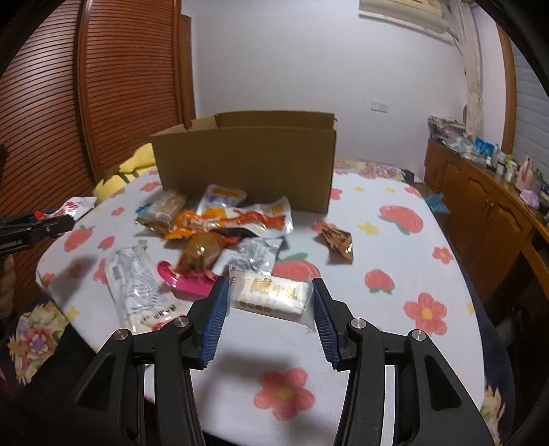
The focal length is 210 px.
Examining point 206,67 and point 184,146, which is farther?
point 206,67

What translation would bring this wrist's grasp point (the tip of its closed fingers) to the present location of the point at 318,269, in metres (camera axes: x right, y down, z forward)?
(0.052, 0.009, 0.088)

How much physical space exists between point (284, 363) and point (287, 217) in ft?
0.531

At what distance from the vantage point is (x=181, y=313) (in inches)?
6.86

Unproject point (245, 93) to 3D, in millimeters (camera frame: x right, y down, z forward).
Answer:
(-238, -1381, 1857)

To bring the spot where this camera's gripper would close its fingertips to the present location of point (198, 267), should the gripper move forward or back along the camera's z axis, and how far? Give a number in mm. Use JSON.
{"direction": "forward", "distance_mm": 64}

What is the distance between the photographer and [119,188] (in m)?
0.587

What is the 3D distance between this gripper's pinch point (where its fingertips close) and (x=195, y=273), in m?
0.096

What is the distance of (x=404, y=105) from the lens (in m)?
1.477

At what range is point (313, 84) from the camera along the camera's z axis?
1646mm

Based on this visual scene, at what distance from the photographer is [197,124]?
1.377 feet

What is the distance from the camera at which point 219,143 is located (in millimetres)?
275

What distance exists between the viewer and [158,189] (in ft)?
1.325

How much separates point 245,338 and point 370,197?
30.5cm

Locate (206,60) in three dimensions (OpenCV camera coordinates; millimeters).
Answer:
(-684, -1812, 1694)

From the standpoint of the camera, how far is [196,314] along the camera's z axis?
0.261 ft

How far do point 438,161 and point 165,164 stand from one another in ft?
6.858

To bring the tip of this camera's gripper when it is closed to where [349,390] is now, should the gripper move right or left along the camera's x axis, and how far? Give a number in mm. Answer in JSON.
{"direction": "right", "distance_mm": 23}

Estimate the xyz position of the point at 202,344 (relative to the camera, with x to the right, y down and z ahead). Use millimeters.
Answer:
(-24, 42, 65)

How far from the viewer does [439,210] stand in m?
1.258

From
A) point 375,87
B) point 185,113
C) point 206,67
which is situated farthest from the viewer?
point 206,67

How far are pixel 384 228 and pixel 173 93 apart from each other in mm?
1371

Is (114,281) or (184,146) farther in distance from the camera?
(184,146)

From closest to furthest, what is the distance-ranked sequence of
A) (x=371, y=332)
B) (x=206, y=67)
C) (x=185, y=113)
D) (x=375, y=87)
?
1. (x=371, y=332)
2. (x=185, y=113)
3. (x=375, y=87)
4. (x=206, y=67)

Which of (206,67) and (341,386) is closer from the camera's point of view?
(341,386)

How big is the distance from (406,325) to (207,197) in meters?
0.303

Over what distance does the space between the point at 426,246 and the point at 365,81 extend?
1991 mm
